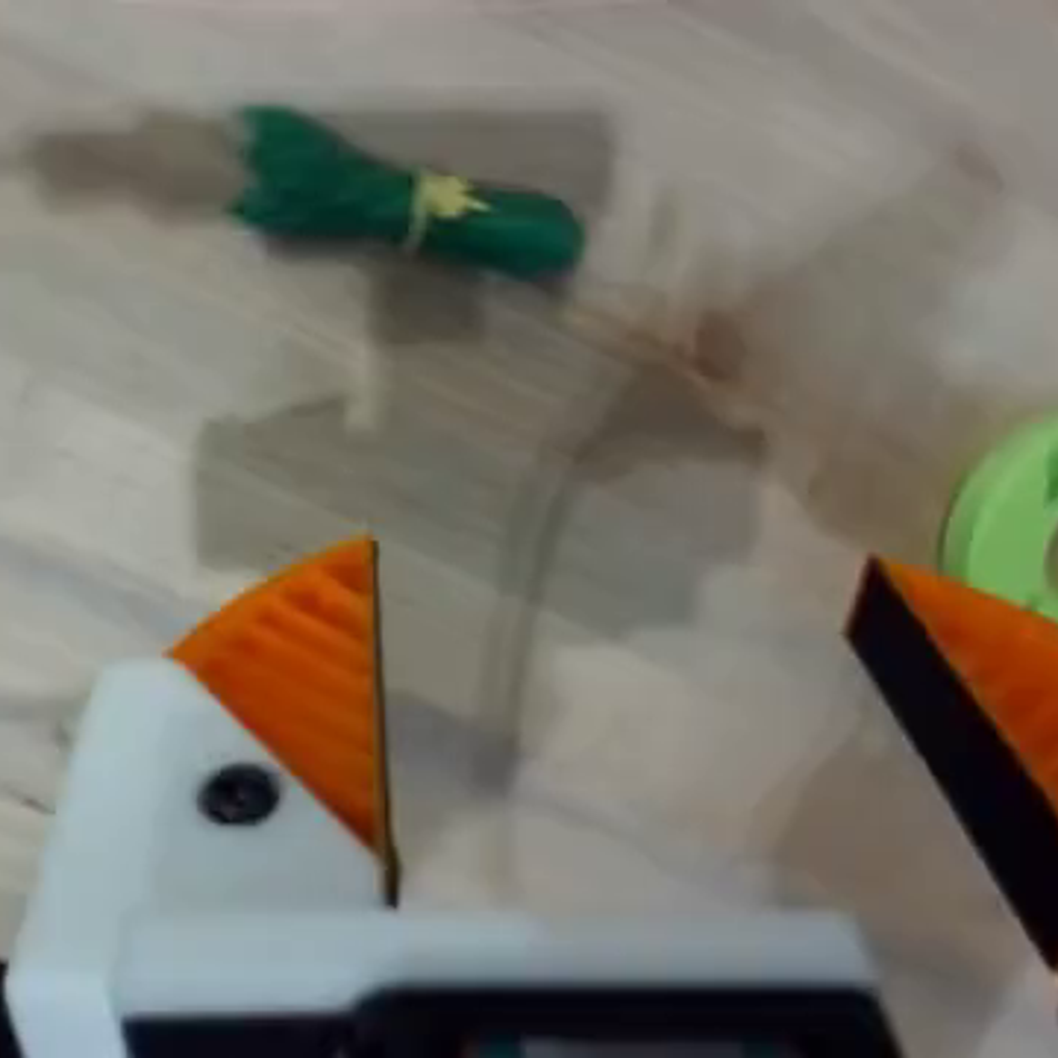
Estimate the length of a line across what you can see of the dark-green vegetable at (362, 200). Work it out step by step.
Physical size: about 9.9 cm
Endpoints: (242, 161), (571, 270)
Size in the image = sqrt((571 - 242)^2 + (270 - 161)^2) = 347 px
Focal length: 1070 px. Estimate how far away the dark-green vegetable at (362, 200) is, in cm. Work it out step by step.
Distance = focal length * physical size / size in the image = 1070 * 9.9 / 347 = 30.5 cm
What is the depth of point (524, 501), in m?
0.353
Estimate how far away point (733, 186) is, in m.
0.334
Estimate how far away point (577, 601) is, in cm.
36.4
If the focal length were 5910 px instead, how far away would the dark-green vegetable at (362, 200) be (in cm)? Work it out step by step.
Distance = focal length * physical size / size in the image = 5910 * 9.9 / 347 = 168.6 cm
